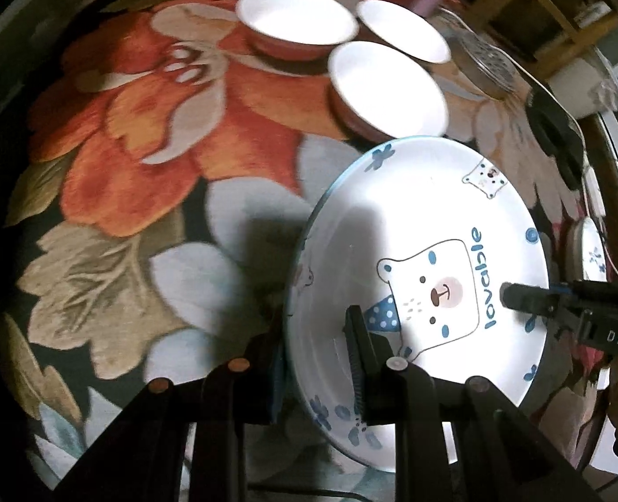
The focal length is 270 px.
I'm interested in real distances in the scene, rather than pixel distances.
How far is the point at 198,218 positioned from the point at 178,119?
0.285ft

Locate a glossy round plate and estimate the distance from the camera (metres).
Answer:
(417, 233), 0.148 metres

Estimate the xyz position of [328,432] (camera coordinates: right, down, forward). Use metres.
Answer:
(0.007, 0.075, 0.095)

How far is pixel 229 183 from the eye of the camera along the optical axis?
18.6cm

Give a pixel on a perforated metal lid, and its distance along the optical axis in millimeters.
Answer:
(485, 63), 268 millimeters

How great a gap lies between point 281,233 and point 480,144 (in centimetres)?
27.2

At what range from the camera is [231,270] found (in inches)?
6.99

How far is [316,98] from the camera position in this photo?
0.217 metres

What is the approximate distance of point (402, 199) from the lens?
14.2 cm

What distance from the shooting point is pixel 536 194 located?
11.63 inches

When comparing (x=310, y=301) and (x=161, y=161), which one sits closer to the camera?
(x=310, y=301)

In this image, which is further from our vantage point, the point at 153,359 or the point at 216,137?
the point at 216,137

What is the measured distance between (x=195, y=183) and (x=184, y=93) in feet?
0.290

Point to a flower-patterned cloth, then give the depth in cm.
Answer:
(147, 149), 17.2 cm

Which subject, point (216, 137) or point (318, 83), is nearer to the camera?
point (216, 137)

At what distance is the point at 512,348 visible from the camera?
0.470 ft

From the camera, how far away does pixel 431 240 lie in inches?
5.91

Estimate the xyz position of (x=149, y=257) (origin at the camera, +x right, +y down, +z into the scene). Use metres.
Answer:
(-0.109, 0.005, 0.164)

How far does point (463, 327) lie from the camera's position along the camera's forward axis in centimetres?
14.9

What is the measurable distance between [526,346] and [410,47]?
0.330 m
